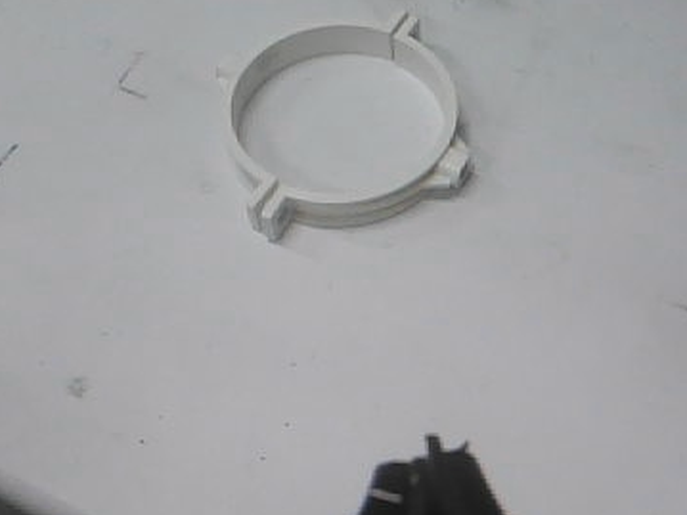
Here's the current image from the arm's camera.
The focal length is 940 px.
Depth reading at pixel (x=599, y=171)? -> It's about 47.2 centimeters away.
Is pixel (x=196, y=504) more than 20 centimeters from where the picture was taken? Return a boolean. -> true
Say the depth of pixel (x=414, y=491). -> 10.2 centimeters from the camera.
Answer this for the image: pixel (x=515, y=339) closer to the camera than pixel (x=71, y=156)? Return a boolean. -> true
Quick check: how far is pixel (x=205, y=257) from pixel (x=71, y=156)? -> They're about 9.9 centimeters apart.
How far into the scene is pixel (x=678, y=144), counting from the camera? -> 47.7 centimeters, roughly.
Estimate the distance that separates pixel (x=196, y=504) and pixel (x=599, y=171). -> It comes to 25.3 centimeters.
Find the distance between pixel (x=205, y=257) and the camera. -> 46.2 centimeters or so.
